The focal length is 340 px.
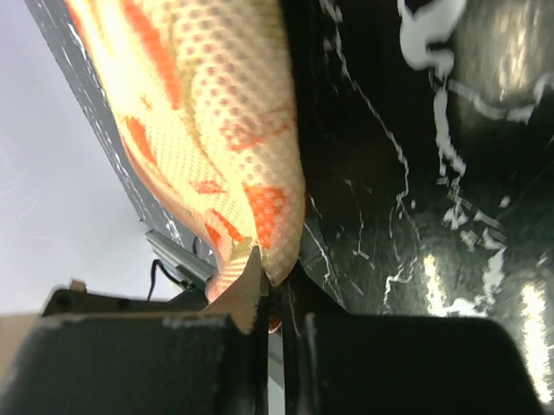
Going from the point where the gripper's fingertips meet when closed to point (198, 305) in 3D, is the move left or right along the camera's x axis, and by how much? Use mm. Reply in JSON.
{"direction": "left", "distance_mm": 44}

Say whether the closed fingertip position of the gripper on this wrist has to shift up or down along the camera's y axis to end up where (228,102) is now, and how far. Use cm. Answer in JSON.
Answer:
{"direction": "up", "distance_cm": 5.5}

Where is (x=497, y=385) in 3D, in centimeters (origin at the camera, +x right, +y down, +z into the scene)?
(1.9, 1.5, 3.0)

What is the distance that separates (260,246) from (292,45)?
0.267 feet

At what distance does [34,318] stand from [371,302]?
191mm

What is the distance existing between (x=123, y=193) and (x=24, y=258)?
206 mm

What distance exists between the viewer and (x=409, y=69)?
4.01 inches

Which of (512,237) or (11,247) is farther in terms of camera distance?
(11,247)

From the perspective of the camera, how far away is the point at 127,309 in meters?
0.194

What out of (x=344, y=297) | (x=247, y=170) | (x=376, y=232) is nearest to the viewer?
(x=247, y=170)

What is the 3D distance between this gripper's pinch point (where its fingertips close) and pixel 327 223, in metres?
0.039

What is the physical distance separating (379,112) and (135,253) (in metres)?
0.709

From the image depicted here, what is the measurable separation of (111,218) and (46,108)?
0.228m

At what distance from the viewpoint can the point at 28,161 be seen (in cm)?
59.2

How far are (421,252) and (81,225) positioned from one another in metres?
0.685

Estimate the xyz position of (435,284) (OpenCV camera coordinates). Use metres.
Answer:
(0.063, 0.030, 0.136)

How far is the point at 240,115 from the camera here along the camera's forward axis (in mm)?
111

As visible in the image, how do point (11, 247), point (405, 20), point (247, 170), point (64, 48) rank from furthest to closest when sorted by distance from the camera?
point (11, 247)
point (64, 48)
point (247, 170)
point (405, 20)

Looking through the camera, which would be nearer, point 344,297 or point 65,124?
point 344,297

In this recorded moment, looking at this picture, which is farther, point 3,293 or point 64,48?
point 3,293

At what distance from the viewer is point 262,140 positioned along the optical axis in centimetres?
11.3

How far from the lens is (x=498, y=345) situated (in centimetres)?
3.2

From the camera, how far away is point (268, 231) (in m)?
0.119

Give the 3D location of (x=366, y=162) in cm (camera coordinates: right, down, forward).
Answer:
(3.4, -1.9, 13.4)

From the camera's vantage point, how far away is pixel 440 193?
114 millimetres

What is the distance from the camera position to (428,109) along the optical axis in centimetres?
10.3

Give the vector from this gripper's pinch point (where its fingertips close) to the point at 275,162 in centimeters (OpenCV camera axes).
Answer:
(0.0, -3.6, -3.4)
